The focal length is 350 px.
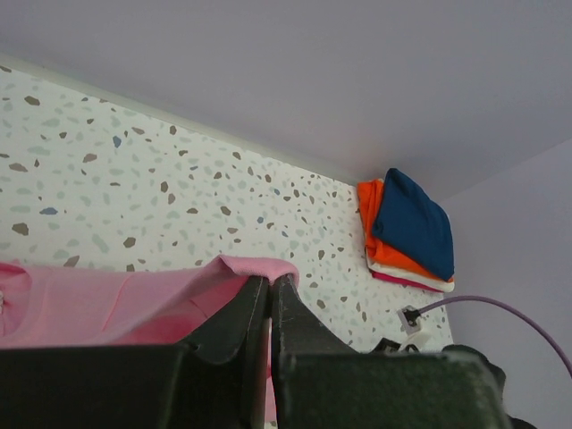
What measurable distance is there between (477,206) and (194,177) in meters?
0.743

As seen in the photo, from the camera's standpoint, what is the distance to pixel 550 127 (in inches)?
28.99

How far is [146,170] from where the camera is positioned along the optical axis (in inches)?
22.43

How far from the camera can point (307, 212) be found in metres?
0.738

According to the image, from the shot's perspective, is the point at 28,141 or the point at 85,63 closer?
the point at 28,141

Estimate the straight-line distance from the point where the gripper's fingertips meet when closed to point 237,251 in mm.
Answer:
469

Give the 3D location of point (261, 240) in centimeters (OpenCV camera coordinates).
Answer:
(-5.6, 4.3, 64.5)

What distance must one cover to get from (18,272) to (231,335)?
0.419 metres

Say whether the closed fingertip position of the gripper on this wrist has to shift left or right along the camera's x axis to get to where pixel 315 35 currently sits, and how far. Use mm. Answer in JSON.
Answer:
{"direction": "right", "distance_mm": 43}

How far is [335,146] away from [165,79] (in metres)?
0.366

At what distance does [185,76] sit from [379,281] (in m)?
0.570

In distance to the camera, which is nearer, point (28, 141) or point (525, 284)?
point (28, 141)

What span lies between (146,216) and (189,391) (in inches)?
21.61

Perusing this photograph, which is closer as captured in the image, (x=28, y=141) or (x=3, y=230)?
(x=3, y=230)

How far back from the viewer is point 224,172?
657 mm

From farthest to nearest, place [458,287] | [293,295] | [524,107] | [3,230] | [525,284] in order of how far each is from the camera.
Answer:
[458,287] > [525,284] > [524,107] > [3,230] > [293,295]

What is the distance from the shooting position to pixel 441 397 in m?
0.030

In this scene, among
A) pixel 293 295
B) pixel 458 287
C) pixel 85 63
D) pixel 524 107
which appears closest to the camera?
pixel 293 295

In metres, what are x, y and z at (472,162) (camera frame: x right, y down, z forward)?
(0.441, -0.135, 0.844)

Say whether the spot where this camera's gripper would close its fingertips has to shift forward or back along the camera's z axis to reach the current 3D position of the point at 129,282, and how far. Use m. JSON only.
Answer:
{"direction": "forward", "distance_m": 0.278}

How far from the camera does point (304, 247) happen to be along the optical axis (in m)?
0.696

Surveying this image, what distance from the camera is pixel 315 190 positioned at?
0.776 metres

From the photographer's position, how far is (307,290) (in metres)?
0.661

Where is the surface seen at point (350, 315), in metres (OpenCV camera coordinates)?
(0.118, 0.196, 0.698)

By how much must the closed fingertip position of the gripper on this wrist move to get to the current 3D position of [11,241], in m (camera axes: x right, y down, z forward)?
(-0.344, 0.006, 0.284)

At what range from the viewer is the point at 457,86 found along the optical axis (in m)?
0.623

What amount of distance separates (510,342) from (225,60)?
84.4 centimetres
